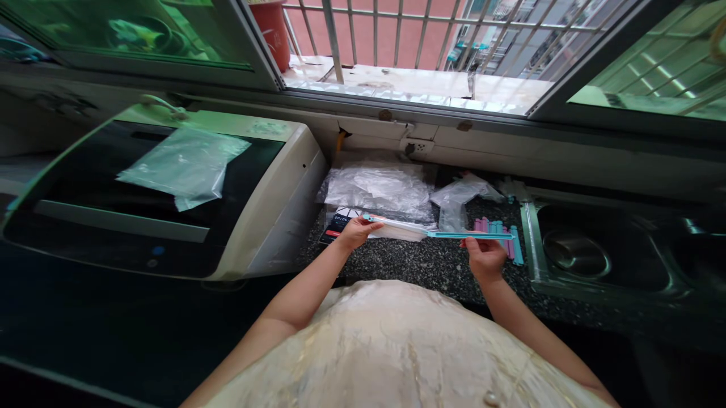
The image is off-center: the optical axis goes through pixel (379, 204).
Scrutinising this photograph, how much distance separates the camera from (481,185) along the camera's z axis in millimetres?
623

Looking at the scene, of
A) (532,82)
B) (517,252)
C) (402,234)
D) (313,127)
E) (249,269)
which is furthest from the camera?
(532,82)

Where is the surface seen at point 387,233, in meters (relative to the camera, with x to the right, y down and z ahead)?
(0.018, 0.085, 0.393)

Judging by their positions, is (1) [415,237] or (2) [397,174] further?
(2) [397,174]

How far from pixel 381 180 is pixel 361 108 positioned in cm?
29.6

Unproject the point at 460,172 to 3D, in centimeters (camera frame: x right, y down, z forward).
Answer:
(31.3, -16.2, 69.7)

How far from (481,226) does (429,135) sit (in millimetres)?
429

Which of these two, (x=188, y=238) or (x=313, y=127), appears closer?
(x=188, y=238)

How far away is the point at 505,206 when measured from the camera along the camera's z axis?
2.068 ft

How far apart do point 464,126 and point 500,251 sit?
1.544 feet

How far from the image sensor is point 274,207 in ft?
1.555

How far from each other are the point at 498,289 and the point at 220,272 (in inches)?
21.44

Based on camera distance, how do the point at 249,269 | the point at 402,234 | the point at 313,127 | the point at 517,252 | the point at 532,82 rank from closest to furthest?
the point at 402,234, the point at 249,269, the point at 517,252, the point at 313,127, the point at 532,82

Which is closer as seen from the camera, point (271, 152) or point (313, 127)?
point (271, 152)

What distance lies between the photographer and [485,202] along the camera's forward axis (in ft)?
2.101

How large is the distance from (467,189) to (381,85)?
2.589 feet

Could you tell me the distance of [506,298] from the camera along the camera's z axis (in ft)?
0.969

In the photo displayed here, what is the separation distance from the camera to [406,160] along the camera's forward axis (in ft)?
2.281

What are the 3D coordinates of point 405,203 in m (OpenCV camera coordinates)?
(0.084, -0.002, 0.596)

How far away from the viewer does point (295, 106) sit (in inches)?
23.55

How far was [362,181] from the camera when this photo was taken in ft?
1.967

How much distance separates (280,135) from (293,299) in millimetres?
508

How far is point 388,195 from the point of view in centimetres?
58.5
